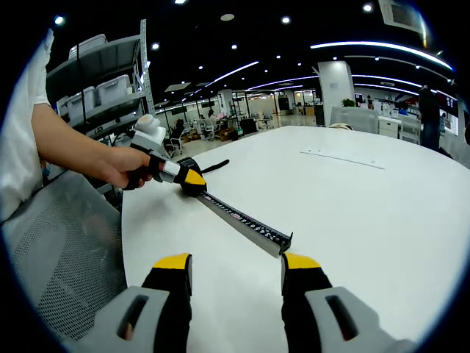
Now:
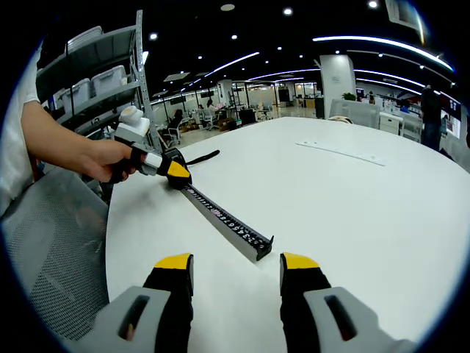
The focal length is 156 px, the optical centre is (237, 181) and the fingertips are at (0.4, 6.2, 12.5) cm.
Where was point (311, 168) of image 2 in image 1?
[317, 174]
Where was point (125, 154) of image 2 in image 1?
[144, 161]
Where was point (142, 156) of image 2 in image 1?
[161, 164]
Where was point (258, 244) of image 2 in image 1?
[280, 241]
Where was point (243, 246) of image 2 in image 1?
[266, 244]
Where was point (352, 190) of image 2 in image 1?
[355, 192]
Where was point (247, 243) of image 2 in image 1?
[269, 241]
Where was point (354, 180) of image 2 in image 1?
[357, 183]
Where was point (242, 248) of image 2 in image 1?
[265, 246]
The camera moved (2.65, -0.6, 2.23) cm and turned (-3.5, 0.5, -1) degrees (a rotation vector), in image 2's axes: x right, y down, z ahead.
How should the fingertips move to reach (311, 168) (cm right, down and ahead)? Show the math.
In image 1: (317, 174)
Lens distortion: small
Corrected for the turn = (317, 174) rotated by (3.5, -0.5, 1) degrees = (316, 166)
Parallax in x = 316 - 311 = 5 px, too small to triangulate
Depth ≈ 31.9 cm
Right of the camera ≈ 16.6 cm
Down from the camera ≈ -3.1 cm
From the fingertips = (right, down, depth) - fingertips = (16.6, -3.1, 31.9) - (0.4, 6.2, 12.5) = (16.2, -9.3, 19.4) cm
Between the fingers? no
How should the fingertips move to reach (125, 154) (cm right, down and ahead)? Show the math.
In image 1: (144, 161)
Lens distortion: too large to triangulate
Depth ≈ 23.3 cm
Right of the camera ≈ -20.8 cm
Down from the camera ≈ -5.2 cm
From the fingertips = (right, down, depth) - fingertips = (-20.8, -5.2, 23.3) - (0.4, 6.2, 12.5) = (-21.2, -11.4, 10.8) cm
Between the fingers? no
